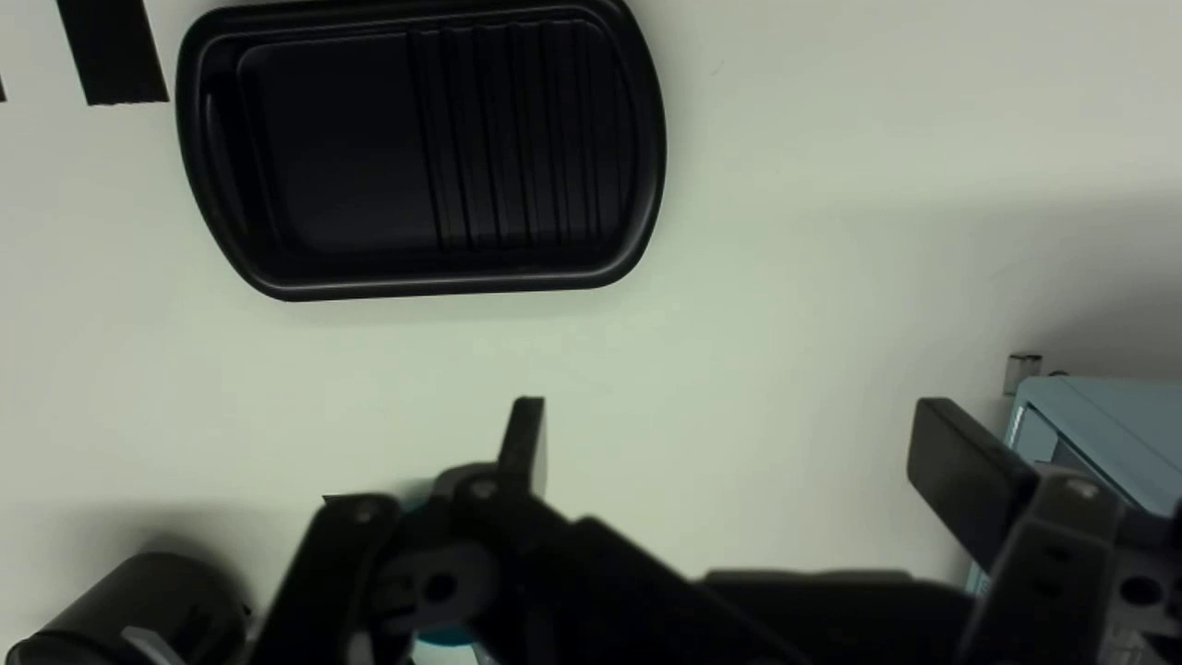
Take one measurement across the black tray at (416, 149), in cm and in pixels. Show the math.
Real span: about 25.8 cm
Opposite edges: (182, 156), (665, 135)
Span in the image = sqrt((665 - 182)^2 + (156 - 135)^2) = 483 px
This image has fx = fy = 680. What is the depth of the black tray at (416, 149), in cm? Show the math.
Distance = focal length * real span / span in the image = 680 * 25.8 / 483 = 36.3 cm
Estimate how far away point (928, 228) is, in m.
0.38
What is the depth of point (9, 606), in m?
0.54
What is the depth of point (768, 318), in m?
0.40
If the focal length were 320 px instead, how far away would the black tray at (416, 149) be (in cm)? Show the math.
Distance = focal length * real span / span in the image = 320 * 25.8 / 483 = 17.1 cm
